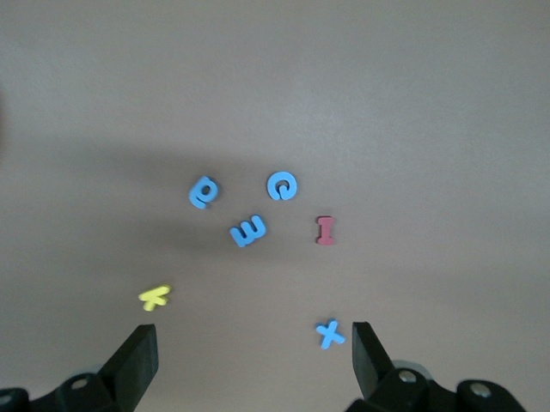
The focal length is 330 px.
1. How wide is the blue letter at pixel x=279, y=192 from the gripper's point of view? (Unit: centimetres) Answer in JSON.
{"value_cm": 3.1}
